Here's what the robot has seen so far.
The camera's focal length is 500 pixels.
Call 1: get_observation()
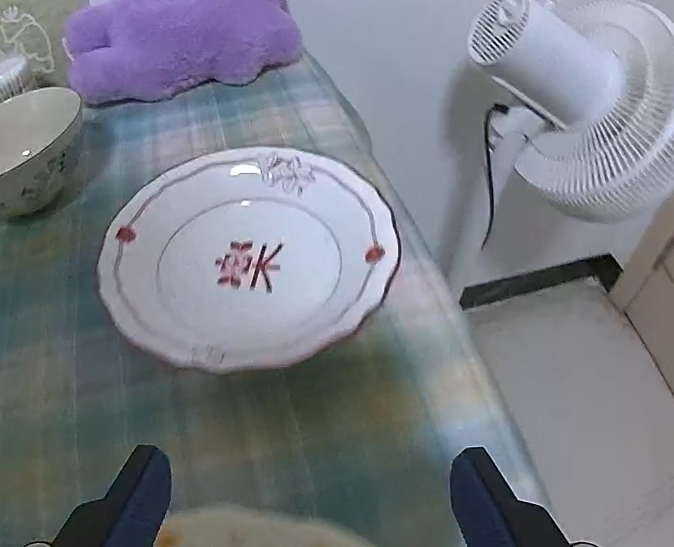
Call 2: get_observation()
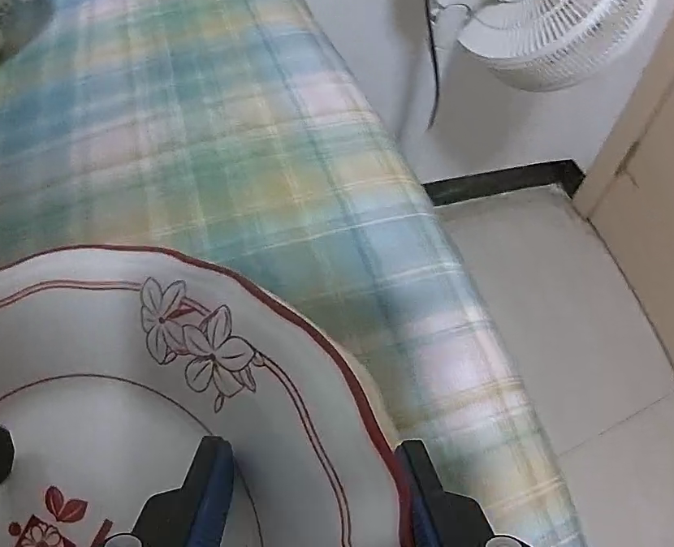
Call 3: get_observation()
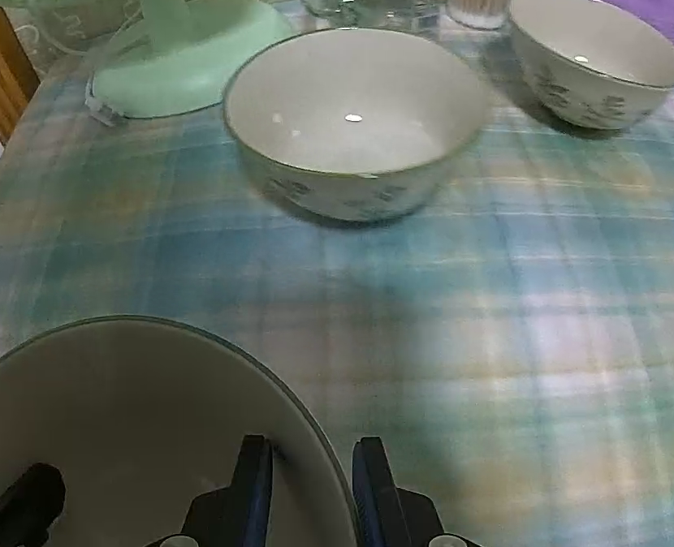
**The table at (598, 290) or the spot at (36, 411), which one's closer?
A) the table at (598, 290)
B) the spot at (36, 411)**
B

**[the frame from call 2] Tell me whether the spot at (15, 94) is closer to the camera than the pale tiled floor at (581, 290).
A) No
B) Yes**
B

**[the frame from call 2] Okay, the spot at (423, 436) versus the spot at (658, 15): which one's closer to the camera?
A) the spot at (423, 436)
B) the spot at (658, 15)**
A

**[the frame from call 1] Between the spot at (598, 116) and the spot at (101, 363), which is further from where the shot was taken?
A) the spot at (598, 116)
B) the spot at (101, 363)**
A

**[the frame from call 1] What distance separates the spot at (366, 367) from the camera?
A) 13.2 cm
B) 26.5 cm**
B

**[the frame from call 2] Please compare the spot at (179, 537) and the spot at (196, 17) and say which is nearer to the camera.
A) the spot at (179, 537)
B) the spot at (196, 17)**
A

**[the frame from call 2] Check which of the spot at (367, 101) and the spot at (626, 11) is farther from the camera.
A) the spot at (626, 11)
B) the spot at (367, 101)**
A

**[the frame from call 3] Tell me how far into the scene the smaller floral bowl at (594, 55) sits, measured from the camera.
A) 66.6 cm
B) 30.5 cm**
B

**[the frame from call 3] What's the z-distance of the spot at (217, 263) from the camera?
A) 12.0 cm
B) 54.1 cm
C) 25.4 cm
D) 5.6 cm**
C

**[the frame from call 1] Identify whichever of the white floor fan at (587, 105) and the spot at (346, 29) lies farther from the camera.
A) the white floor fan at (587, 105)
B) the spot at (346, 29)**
B

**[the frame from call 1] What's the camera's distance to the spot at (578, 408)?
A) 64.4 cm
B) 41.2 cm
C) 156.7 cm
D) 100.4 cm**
D

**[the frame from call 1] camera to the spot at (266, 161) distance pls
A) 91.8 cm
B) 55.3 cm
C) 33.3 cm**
C

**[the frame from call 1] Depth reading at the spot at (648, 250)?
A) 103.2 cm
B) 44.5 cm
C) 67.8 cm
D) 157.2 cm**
A

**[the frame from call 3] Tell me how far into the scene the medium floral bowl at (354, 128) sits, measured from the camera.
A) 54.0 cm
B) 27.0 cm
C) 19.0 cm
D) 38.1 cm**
B

